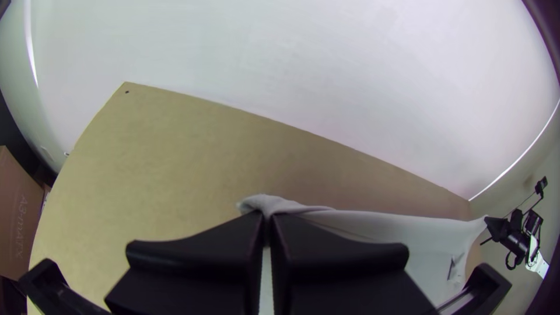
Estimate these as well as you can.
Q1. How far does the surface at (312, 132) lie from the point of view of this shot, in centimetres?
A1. 35 centimetres

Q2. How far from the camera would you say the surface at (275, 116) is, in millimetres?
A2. 333 millimetres

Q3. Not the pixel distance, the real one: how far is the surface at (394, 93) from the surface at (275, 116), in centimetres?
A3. 21 centimetres

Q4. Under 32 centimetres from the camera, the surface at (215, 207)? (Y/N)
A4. Y

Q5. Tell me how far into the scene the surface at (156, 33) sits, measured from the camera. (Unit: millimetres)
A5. 213 millimetres

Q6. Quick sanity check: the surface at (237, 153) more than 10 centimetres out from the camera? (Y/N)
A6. Y

